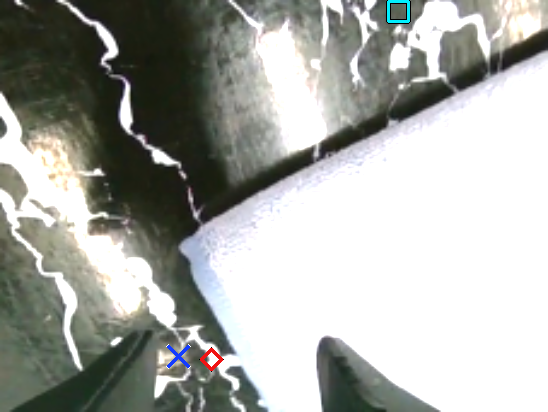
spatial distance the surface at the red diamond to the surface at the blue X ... 12 mm
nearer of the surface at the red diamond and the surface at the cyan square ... the surface at the cyan square
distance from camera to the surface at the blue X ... 207 mm
